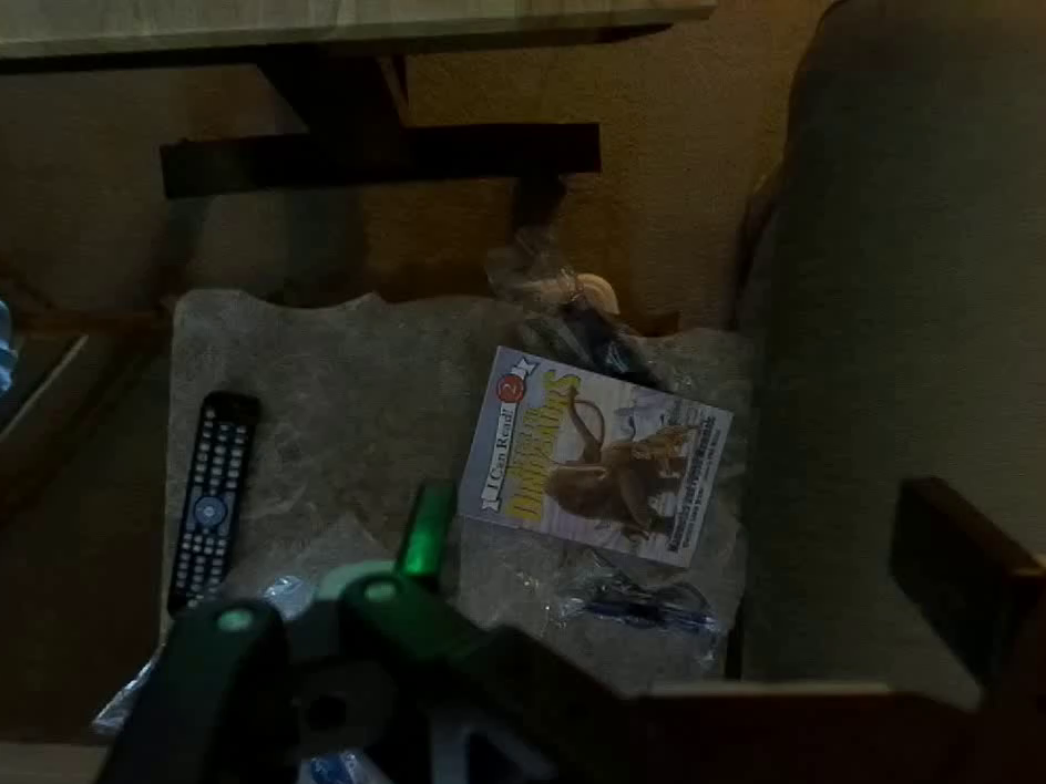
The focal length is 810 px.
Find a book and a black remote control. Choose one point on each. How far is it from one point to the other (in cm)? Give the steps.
Book: at (594, 452), depth ≈ 74.1 cm
Black remote control: at (229, 413), depth ≈ 71.4 cm
Offset across the image ≈ 32.5 cm
Depth offset = 74.1 - 71.4 = 2.7 cm
Total distance = sqrt(offset across the image^2 + depth offset^2) = sqrt(32.5^2 + 2.7^2) = 32.6 cm
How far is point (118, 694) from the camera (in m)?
1.233
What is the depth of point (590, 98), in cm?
129.4
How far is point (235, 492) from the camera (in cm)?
71.9
